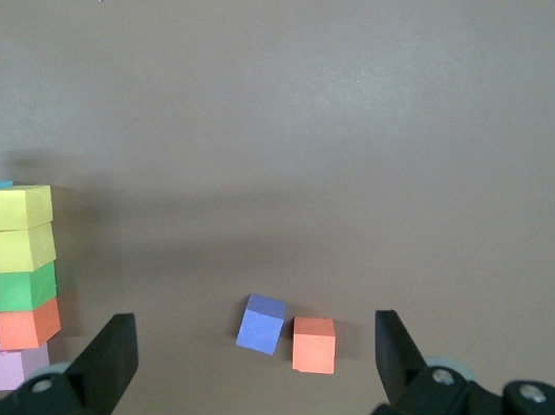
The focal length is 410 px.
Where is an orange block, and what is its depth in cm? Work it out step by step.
Pixel: (21, 329)
Edges: (24, 312), (34, 347)
Span in the image = sqrt((34 - 24)^2 + (347 - 312)^2) = 36 px
Actual span: about 5.7 cm
Depth = focal length * actual span / span in the image = 410 * 5.7 / 36 = 64.9 cm
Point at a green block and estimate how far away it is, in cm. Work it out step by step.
Pixel: (19, 290)
Edges: (21, 271), (29, 309)
Span in the image = sqrt((29 - 21)^2 + (309 - 271)^2) = 39 px
Actual span: about 5.9 cm
Depth = focal length * actual span / span in the image = 410 * 5.9 / 39 = 62.0 cm
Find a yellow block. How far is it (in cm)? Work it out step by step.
Pixel: (19, 206)
Edges: (17, 185), (21, 228)
Span in the image = sqrt((21 - 17)^2 + (228 - 185)^2) = 43 px
Actual span: about 6.4 cm
Depth = focal length * actual span / span in the image = 410 * 6.4 / 43 = 61.0 cm
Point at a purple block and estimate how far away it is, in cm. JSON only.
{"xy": [9, 369], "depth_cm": 60.6}
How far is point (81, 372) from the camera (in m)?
0.117
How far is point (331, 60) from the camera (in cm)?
61.5
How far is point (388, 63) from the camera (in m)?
0.613
